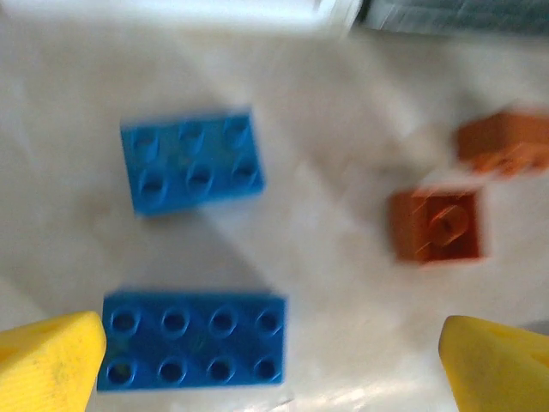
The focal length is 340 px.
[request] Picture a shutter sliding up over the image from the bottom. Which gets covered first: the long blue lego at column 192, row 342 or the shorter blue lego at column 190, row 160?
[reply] The long blue lego.
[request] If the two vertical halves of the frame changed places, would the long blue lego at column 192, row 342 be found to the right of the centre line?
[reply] Yes.
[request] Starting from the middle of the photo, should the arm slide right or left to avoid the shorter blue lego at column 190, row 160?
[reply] Right.
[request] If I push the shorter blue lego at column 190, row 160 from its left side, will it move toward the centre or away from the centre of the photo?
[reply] Toward the centre.
